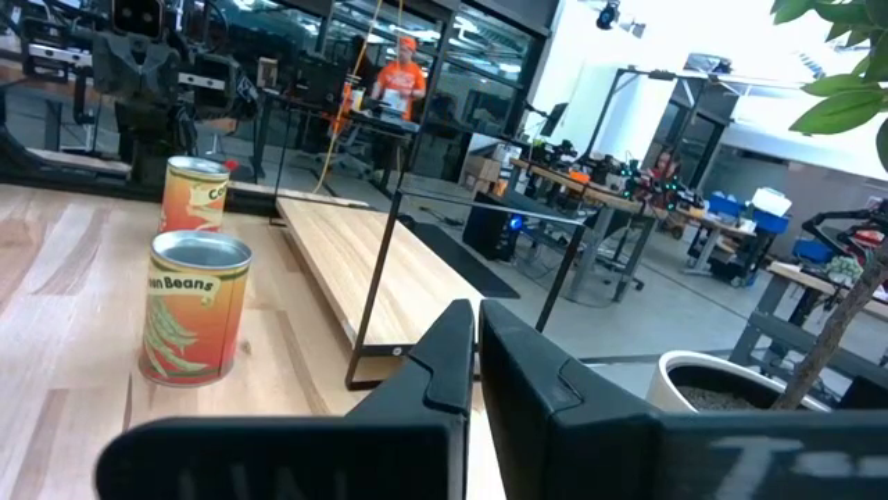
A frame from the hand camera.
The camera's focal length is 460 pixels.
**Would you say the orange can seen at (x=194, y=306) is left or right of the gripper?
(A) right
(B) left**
B

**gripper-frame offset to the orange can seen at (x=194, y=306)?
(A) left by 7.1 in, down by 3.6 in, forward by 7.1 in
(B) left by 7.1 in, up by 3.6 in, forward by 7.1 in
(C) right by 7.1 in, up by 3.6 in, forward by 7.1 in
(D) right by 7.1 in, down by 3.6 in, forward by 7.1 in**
A

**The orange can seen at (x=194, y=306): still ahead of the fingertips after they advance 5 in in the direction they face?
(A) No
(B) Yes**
B

